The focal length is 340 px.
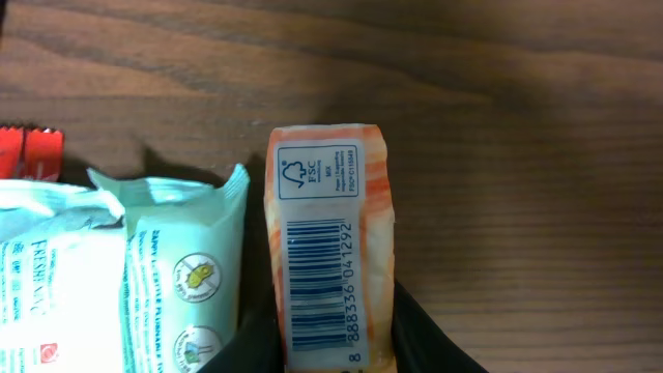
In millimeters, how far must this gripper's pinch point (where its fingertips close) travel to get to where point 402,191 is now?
50

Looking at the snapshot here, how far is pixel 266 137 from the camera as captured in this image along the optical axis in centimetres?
12.1

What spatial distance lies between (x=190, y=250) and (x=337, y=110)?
0.225 ft

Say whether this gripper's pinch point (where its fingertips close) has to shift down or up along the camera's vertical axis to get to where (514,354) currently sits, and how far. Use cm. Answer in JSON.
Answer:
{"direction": "down", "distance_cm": 2.6}

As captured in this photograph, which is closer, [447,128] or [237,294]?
[237,294]

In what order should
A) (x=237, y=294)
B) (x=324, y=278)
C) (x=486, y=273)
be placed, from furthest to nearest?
1. (x=486, y=273)
2. (x=237, y=294)
3. (x=324, y=278)

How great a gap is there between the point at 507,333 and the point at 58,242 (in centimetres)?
14.5

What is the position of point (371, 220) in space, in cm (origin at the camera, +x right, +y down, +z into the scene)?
(0.9, 0.7, 7.0)

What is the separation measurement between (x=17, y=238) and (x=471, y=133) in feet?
0.48

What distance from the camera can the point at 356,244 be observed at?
0.228 ft

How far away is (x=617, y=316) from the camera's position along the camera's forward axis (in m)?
0.12

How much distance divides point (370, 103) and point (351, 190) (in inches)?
2.47

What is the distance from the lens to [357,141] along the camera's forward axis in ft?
0.23

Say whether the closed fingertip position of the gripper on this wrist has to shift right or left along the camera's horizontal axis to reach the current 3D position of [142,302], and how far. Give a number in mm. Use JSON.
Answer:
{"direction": "left", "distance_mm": 49}

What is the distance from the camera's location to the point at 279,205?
0.07 m

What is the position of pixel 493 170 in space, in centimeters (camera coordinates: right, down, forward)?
(6.1, -0.5, 12.3)

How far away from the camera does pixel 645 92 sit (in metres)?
0.13

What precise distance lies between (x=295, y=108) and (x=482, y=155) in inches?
2.78

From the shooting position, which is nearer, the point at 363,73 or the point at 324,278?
the point at 324,278

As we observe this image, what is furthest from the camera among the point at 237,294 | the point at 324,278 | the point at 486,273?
the point at 486,273

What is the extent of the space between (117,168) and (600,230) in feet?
0.58

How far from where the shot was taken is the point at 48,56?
0.12 metres

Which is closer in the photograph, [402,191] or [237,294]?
[237,294]

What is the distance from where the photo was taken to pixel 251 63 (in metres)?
0.12

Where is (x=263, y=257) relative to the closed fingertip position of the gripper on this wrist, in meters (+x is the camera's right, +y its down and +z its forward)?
(-0.022, -0.009, 0.023)

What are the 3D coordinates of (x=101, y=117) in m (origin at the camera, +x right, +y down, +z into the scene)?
(-0.082, -0.024, 0.120)

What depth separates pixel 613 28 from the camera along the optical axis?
0.13 m
